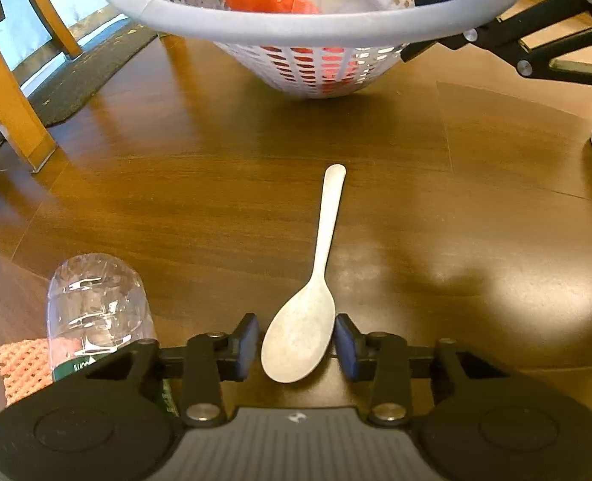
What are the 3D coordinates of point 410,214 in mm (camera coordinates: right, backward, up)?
(68, -181, 16)

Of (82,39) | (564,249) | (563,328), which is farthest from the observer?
(82,39)

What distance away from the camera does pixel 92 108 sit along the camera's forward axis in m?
0.346

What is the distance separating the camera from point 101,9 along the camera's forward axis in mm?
545

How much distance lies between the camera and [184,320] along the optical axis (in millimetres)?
164

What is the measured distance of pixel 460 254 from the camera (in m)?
0.162

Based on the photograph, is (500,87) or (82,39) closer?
(500,87)

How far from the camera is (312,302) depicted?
0.142 m

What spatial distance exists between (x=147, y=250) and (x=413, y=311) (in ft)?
0.541

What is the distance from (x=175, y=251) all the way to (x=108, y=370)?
125 millimetres

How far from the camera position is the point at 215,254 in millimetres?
184

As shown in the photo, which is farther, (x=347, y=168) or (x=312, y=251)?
(x=347, y=168)

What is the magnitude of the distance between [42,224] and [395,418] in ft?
1.058

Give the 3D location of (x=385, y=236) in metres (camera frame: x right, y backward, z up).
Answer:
(0.050, -0.175, 0.003)

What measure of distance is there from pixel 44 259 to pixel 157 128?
0.162 m

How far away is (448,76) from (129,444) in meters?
0.348

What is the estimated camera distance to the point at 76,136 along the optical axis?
31.0 cm

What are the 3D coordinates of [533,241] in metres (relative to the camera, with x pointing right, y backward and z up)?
(0.147, -0.157, -0.001)

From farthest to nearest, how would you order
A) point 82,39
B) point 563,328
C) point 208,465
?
point 82,39
point 563,328
point 208,465

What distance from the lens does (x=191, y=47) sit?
38.8cm

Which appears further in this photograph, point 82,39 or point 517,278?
point 82,39

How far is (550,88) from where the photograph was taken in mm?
246

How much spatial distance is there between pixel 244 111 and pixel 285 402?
23.2 cm
